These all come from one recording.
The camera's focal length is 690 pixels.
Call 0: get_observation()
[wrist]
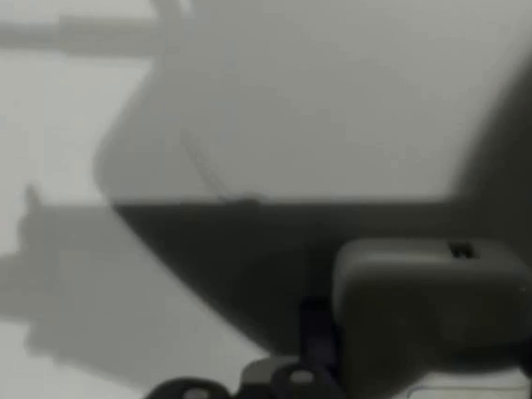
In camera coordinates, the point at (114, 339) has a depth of 187 mm.
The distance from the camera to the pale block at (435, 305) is 145 mm.
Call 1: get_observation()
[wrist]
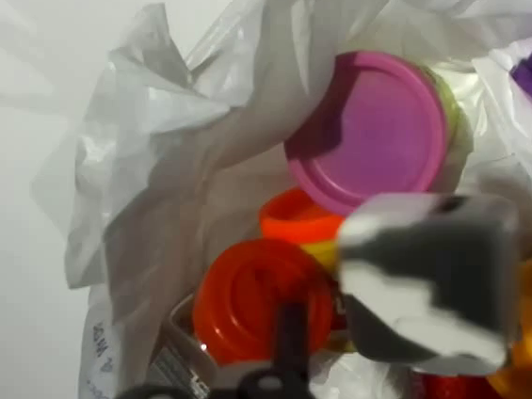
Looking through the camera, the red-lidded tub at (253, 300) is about 209 mm away.
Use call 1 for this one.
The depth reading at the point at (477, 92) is 233 mm.
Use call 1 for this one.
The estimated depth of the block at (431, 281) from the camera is 163 mm.
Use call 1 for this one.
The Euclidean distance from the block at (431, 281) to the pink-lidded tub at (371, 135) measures 59 mm.
